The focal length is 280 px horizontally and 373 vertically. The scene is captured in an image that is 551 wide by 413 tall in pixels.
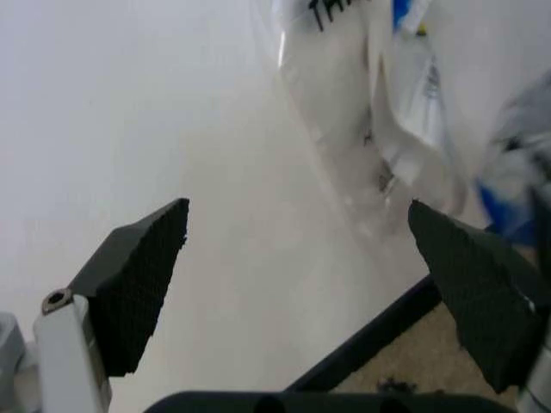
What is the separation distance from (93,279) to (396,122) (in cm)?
31.7

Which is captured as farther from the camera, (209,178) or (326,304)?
(326,304)

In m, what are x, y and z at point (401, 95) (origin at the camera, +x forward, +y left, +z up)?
(0.322, -0.148, 0.101)

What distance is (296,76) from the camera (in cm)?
32.5

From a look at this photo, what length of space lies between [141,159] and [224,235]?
0.422 ft

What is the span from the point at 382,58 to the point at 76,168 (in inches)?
14.28

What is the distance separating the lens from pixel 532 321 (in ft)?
0.23

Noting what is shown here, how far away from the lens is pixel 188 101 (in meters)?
0.34

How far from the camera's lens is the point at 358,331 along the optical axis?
484 mm

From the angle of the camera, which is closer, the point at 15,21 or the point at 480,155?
the point at 15,21

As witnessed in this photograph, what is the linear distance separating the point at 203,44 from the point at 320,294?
0.32 m

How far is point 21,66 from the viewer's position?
29.6cm

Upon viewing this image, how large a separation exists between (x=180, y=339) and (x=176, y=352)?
17 millimetres

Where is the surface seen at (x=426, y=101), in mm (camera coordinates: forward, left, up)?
(333, -183, 100)

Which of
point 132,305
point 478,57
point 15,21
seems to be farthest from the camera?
point 478,57

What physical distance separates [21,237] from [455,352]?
61.2cm

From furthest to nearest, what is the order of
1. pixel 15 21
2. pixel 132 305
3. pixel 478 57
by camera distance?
pixel 478 57, pixel 15 21, pixel 132 305

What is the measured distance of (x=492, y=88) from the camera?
0.44 meters

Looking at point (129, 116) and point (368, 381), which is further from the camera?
point (368, 381)

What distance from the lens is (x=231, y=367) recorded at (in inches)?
17.43

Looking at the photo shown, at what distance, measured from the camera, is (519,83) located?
449 millimetres

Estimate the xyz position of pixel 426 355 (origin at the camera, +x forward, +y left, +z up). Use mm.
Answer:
(453, -248, -176)

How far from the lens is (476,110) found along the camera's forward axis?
0.44m
